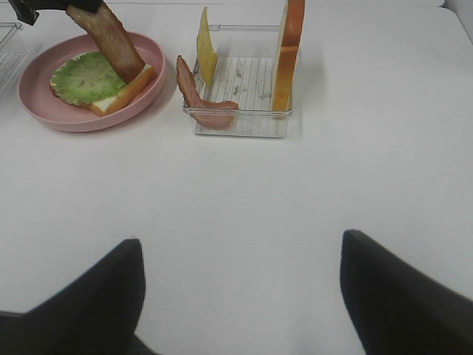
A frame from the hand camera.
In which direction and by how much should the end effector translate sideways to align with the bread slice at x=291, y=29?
6.9cm right.
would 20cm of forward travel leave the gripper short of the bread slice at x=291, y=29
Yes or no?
Yes
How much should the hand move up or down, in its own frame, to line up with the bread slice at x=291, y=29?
Offset is 6.5cm up.
